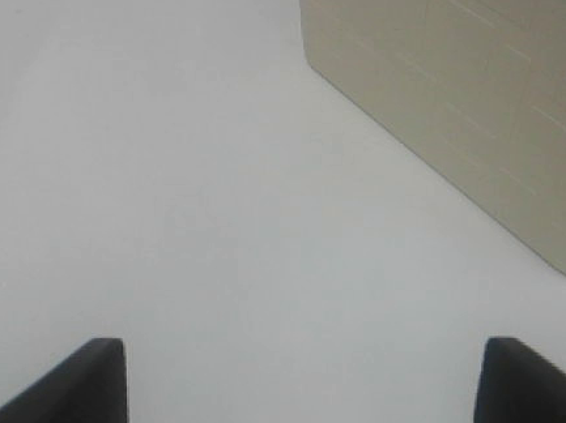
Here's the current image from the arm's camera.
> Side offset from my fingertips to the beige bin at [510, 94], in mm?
Right 122 millimetres
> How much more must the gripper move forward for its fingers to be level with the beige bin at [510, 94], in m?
0.263 metres
